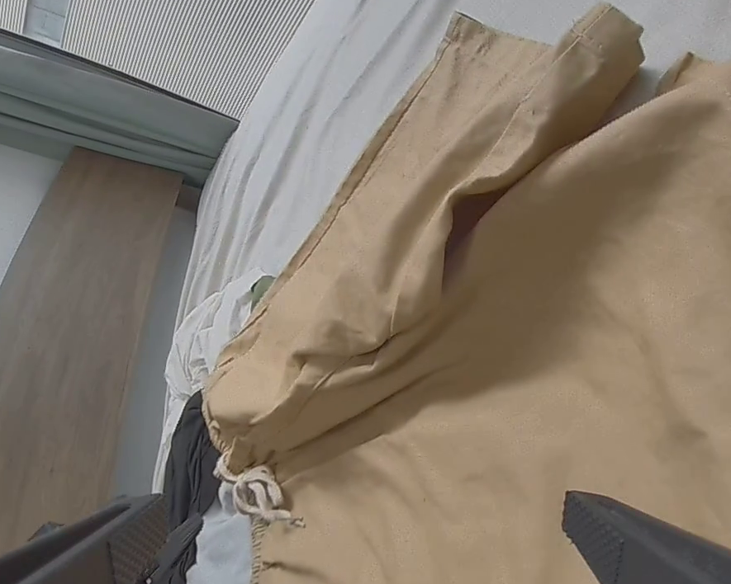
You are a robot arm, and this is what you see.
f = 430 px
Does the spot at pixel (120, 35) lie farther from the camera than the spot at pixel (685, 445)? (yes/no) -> yes
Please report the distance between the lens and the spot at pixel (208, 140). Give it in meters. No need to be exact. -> 1.27
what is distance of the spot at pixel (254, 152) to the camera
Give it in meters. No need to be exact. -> 0.82
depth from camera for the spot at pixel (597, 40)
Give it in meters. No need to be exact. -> 0.14
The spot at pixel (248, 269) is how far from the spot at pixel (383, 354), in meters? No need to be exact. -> 0.45
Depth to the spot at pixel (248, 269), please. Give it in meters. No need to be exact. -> 0.63
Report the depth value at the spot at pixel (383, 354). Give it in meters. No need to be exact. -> 0.22
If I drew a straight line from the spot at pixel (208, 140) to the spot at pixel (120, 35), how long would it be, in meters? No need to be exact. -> 0.43
